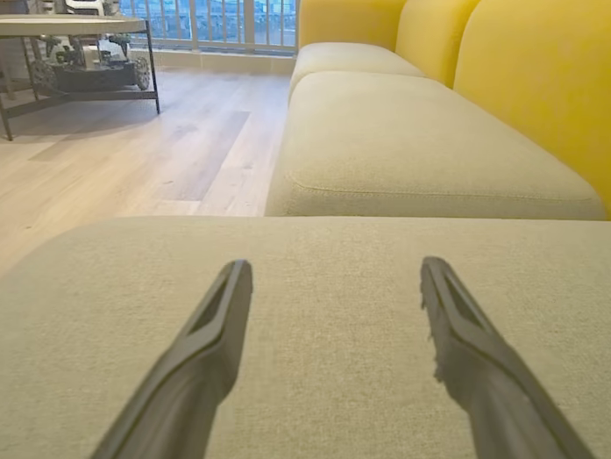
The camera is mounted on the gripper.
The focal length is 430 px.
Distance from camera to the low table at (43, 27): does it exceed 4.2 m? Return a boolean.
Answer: false
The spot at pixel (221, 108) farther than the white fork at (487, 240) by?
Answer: I can't find the white fork in this picture.
